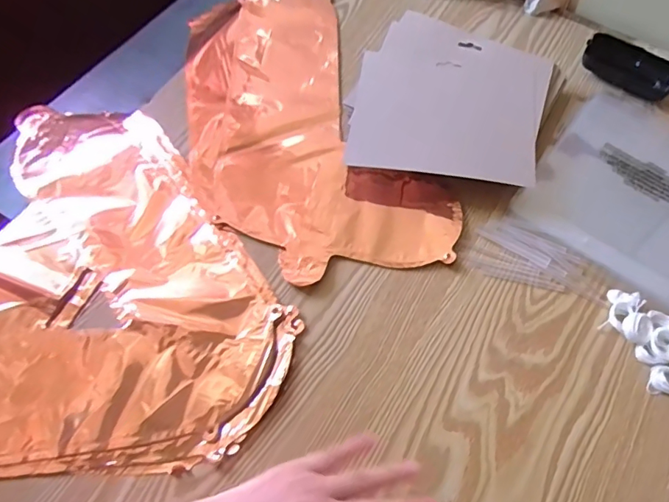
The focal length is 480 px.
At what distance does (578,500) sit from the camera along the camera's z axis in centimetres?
35.5

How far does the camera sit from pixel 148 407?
411 mm

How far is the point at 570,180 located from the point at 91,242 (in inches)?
19.03

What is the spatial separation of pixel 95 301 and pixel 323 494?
286 millimetres

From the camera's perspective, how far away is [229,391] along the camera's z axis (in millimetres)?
412

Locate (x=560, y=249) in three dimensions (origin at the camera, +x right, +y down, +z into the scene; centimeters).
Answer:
(22.4, 0.0, 45.8)

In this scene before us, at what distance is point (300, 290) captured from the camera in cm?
46.1

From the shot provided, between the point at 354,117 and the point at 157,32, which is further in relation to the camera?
the point at 157,32

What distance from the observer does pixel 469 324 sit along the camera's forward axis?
0.434 meters

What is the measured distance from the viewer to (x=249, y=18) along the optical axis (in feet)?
2.136

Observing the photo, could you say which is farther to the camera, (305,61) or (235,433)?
(305,61)

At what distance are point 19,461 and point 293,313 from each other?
244 millimetres

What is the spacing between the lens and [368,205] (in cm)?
50.5

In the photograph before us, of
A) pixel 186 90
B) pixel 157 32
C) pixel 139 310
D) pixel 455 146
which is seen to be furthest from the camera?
pixel 157 32

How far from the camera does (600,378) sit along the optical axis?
0.401 metres

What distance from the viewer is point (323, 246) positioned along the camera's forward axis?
0.477 meters

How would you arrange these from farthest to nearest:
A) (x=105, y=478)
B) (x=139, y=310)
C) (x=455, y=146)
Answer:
(x=455, y=146), (x=139, y=310), (x=105, y=478)

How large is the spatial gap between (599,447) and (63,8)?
3.286ft

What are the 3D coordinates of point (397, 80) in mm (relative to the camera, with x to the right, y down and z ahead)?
(72, -186, 545)

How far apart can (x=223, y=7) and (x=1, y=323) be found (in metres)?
0.473

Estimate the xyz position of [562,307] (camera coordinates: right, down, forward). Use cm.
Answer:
(21.7, 5.4, 43.5)

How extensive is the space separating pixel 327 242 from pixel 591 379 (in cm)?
27.4

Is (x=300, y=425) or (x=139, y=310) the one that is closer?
(x=300, y=425)
